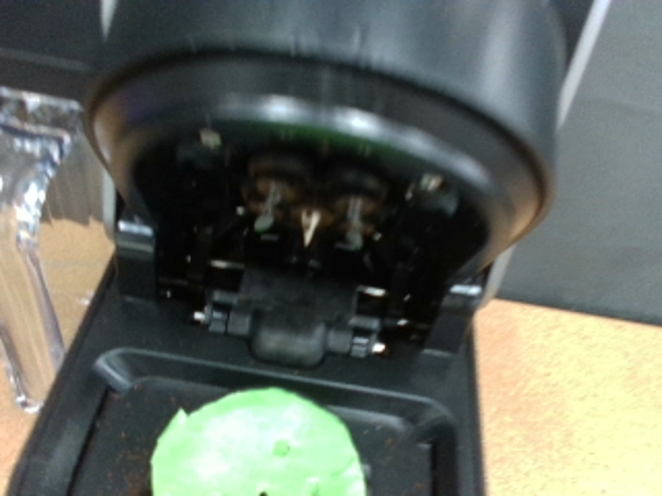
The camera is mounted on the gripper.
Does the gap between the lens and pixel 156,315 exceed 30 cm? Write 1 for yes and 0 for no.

0

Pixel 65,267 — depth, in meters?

It's roughly 0.242 m from the lens.

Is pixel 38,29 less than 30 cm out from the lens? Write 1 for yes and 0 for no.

1

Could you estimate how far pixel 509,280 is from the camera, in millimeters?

Maybe 607 mm.

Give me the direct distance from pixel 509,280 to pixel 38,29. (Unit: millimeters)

Looks like 482 mm.

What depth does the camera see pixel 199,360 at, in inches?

It's 7.1 in away.

